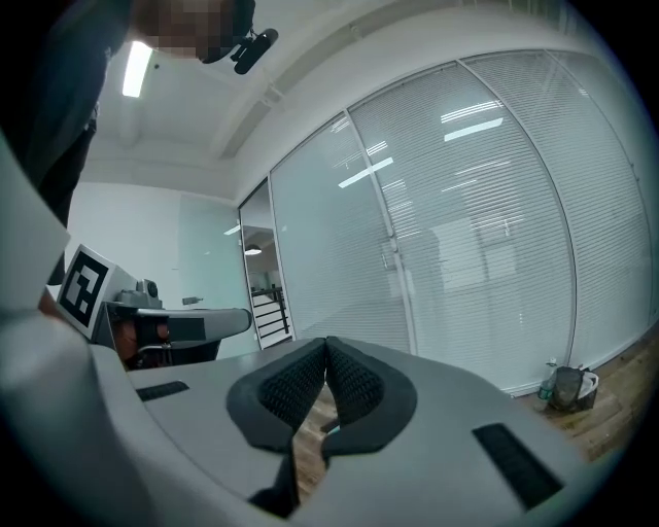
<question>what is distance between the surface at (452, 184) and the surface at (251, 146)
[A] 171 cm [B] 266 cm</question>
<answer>B</answer>
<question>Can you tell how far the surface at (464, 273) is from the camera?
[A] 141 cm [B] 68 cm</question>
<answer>B</answer>
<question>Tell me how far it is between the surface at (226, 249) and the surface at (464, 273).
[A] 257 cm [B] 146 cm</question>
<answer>A</answer>
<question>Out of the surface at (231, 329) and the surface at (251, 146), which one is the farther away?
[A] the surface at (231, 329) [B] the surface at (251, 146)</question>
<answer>B</answer>
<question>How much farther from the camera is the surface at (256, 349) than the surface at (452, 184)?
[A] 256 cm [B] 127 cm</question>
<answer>B</answer>
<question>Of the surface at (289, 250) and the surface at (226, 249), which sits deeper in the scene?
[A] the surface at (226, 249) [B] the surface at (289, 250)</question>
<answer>A</answer>
